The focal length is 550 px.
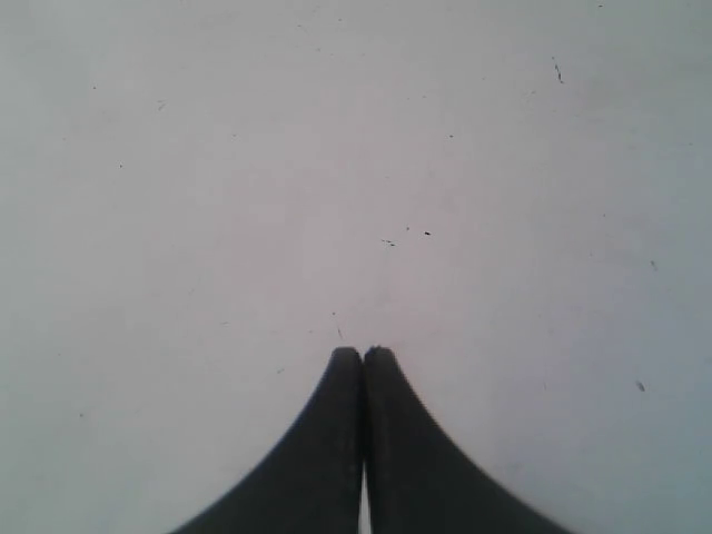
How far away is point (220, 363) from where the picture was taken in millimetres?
284

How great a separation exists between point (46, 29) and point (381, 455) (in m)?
0.686

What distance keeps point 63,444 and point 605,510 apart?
0.797 feet

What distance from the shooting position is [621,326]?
0.890 feet

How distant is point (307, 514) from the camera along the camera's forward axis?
6.2 cm

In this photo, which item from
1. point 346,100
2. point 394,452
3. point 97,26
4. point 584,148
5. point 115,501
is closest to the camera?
point 394,452

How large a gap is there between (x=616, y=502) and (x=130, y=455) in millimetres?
211

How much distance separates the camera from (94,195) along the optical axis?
394mm

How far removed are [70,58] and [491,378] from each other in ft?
1.706

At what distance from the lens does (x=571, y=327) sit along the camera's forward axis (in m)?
0.274

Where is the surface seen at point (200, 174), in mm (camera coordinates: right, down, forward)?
(-111, -49, 397)

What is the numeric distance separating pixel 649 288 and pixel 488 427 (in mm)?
117

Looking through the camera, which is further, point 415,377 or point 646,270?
point 646,270

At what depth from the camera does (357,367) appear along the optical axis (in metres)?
0.104

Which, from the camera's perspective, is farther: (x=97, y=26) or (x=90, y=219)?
(x=97, y=26)

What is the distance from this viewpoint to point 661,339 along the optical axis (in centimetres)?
26.4

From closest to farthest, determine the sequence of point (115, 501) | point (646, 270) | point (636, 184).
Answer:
1. point (115, 501)
2. point (646, 270)
3. point (636, 184)

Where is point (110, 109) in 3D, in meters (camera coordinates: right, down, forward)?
(-0.210, -0.115, 0.476)

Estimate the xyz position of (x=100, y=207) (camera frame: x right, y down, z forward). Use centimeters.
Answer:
(-17.6, -2.4, 38.3)

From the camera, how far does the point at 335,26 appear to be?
1.783 ft

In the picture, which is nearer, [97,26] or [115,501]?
[115,501]

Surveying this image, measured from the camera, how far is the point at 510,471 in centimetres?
23.1

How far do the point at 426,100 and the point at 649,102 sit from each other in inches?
6.31
